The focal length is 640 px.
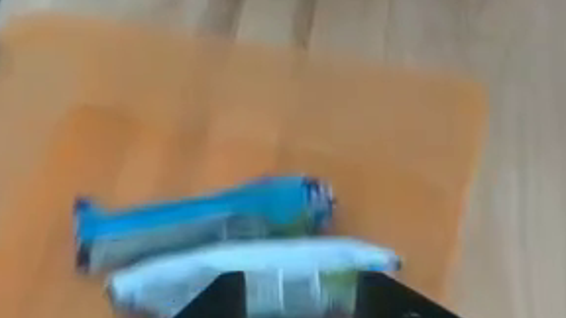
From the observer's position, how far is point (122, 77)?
0.40 metres

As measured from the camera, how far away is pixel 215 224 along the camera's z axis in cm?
30.6

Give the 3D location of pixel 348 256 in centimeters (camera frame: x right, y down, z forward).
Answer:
(2.9, 4.3, 28.4)

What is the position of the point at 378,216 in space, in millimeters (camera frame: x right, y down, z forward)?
(49, 30, 332)

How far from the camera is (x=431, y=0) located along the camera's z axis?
0.42m

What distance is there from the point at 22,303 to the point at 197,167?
0.391 feet

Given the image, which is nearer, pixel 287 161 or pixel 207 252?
pixel 207 252

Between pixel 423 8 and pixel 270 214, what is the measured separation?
0.619 feet

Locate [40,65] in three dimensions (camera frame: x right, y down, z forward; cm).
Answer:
(-14.5, -5.5, 37.2)

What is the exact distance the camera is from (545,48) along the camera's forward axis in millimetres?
387

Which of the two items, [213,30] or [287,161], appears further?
[213,30]

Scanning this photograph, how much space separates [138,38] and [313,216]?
181mm

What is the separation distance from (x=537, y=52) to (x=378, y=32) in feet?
0.31

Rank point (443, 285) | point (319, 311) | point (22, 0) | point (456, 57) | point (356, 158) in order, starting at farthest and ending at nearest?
point (22, 0) > point (456, 57) > point (356, 158) > point (443, 285) > point (319, 311)

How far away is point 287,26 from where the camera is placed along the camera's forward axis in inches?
16.48

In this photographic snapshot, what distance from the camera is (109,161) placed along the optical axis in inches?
14.53

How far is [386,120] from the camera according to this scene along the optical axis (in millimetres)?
368

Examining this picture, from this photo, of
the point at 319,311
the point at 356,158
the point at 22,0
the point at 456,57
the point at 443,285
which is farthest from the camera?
the point at 22,0

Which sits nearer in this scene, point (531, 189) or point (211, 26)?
point (531, 189)

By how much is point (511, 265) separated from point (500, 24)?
16.3cm

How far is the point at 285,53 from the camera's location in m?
0.41

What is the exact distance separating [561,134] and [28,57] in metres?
0.30

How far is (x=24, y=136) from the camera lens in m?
0.38
